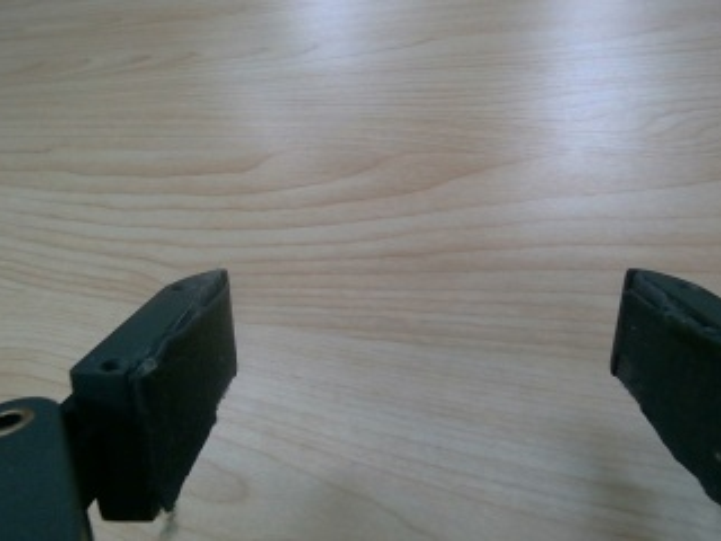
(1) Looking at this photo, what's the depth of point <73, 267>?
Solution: 19.5 cm.
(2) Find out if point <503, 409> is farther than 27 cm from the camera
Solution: No.
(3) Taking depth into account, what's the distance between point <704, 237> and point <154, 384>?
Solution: 15.0 cm.
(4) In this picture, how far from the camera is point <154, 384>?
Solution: 6.8 cm.
